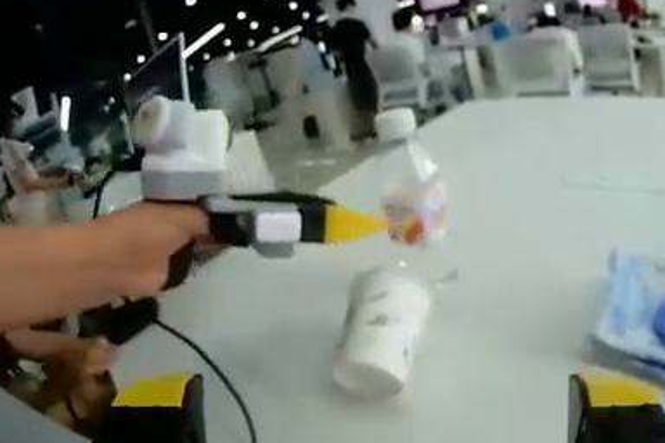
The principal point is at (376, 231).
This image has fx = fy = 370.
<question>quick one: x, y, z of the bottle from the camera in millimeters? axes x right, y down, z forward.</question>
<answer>(27, -23, 303)</answer>
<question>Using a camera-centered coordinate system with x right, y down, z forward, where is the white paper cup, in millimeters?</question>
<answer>(8, 60, 268)</answer>
